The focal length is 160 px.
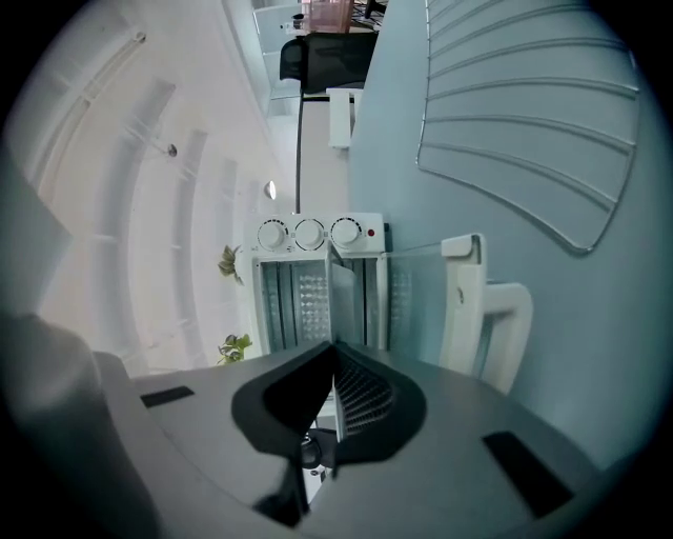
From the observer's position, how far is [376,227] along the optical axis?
0.879 feet

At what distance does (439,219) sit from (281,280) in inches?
12.07

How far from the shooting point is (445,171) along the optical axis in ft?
0.44

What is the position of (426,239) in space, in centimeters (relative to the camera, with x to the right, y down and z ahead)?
(11.2, -3.5, 18.5)

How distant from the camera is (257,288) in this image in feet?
0.84

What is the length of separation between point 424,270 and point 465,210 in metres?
0.09

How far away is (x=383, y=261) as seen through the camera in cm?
27.2

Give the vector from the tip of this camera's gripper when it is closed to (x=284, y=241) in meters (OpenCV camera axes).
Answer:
(-0.083, -0.096, 0.147)

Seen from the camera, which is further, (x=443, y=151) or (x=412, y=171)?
(x=412, y=171)

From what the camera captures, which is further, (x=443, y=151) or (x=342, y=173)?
(x=342, y=173)

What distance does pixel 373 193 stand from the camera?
1.230 ft

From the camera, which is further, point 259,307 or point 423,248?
point 259,307

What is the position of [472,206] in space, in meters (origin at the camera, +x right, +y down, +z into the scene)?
(0.117, -0.053, 0.109)

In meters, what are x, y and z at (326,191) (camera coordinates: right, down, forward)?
(-0.056, -0.361, 0.706)

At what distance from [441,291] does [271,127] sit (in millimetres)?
4675

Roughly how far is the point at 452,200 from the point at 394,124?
0.21 metres

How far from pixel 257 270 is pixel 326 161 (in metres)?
0.69

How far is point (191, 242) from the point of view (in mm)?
2480

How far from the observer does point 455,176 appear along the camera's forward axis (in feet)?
0.40

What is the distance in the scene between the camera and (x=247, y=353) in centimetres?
33.0

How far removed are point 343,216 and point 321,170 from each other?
0.59 m

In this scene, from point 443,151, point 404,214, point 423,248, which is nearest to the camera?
point 443,151

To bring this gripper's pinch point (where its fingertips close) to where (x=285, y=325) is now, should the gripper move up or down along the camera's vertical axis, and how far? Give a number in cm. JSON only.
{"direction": "down", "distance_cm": 8.0}

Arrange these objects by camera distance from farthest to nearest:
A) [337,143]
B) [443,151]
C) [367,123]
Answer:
[337,143] > [367,123] > [443,151]

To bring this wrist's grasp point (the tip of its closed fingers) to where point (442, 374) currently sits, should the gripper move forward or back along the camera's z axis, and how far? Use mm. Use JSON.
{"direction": "back", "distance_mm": 50}

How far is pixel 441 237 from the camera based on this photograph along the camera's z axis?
157mm

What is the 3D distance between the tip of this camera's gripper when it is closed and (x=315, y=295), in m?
0.27
